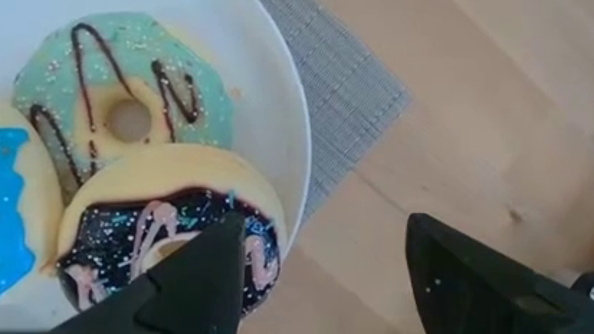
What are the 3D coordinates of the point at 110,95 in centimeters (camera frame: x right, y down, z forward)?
(-7.2, -2.8, 17.9)

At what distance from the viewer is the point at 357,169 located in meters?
0.23

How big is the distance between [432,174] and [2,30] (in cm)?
20.7

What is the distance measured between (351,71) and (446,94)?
0.05 m

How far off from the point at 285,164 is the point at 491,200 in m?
0.11

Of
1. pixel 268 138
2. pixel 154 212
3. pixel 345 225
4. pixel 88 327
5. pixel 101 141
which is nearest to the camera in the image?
pixel 88 327

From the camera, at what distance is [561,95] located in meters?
0.25

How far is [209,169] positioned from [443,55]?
13.8cm

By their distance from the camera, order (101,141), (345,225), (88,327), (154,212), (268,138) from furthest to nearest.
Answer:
(345,225), (268,138), (101,141), (154,212), (88,327)

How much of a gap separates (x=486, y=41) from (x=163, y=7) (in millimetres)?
158

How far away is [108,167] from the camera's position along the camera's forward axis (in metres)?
0.16

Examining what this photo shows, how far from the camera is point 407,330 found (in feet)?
0.79

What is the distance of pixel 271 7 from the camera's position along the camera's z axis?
21.5 cm

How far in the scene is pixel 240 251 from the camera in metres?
0.09

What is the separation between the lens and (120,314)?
0.06 meters

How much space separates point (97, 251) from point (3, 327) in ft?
0.28

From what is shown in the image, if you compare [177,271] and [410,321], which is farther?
[410,321]

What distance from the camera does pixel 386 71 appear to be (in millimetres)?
227

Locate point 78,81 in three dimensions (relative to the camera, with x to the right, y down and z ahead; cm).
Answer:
(-8.1, -3.2, 17.0)

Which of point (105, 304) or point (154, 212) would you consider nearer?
point (105, 304)

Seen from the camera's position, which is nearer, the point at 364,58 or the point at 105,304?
the point at 105,304

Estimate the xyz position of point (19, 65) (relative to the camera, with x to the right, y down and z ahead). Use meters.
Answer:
(-0.119, -0.044, 0.198)

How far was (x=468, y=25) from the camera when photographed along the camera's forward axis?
0.23 meters
